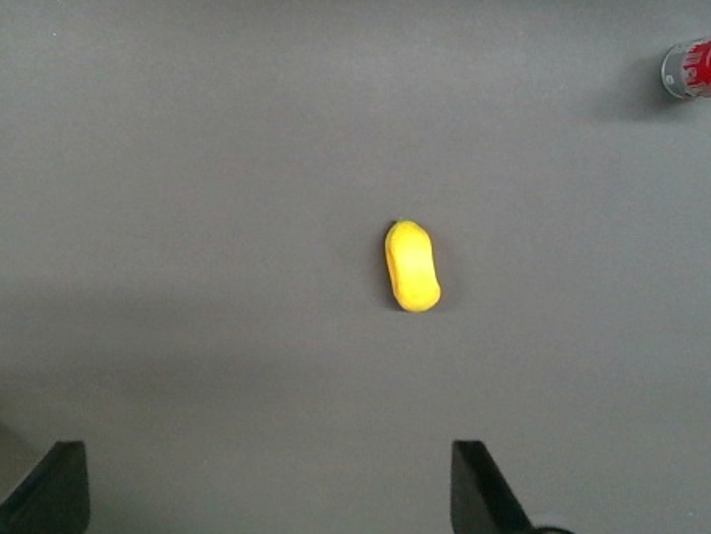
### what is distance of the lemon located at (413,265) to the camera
The estimated depth of the lemon located at (413,265) from the camera is 0.558 meters.

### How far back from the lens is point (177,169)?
The camera's distance to point (177,169) comes out to 0.571 meters.

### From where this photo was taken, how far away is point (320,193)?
Judging by eye, point (320,193) is 0.587 meters from the camera.

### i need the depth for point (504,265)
From the lens, point (504,265) is about 0.618 meters away.

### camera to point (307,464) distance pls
In this image, the depth of point (307,464) is roughly 0.647 meters.

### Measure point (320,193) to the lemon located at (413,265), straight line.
The distance of point (320,193) from the lemon located at (413,265) is about 0.113 meters.

